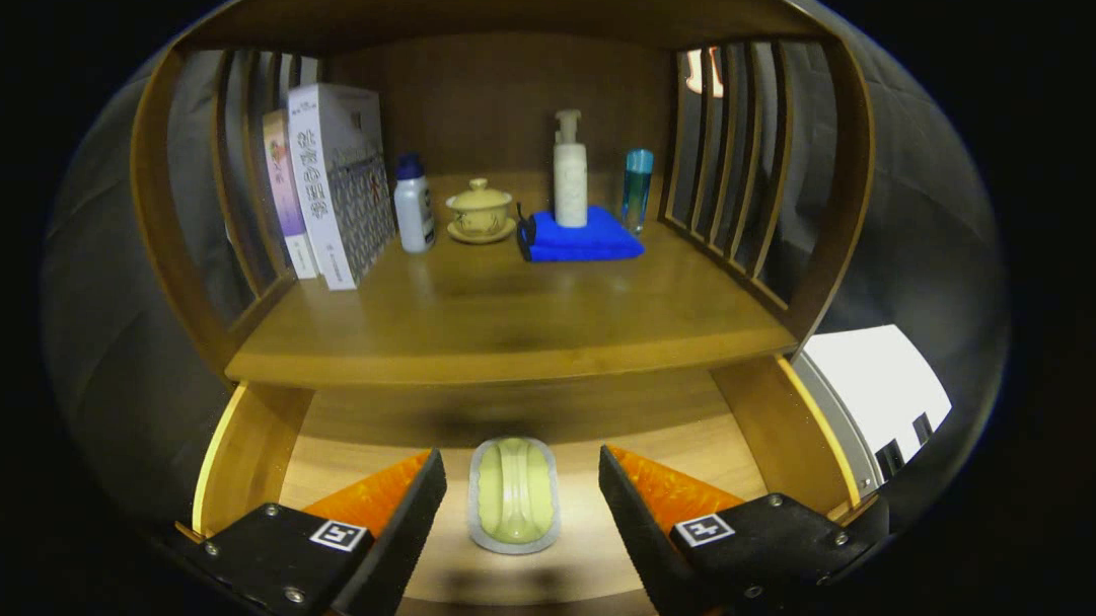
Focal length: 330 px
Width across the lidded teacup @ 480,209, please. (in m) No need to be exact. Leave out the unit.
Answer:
0.07
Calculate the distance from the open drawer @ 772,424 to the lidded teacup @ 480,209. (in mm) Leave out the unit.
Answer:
406
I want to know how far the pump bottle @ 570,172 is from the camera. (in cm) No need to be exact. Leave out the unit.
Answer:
37
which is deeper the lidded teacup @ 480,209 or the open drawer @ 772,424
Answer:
lidded teacup
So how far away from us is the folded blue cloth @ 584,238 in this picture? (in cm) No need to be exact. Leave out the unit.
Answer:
36
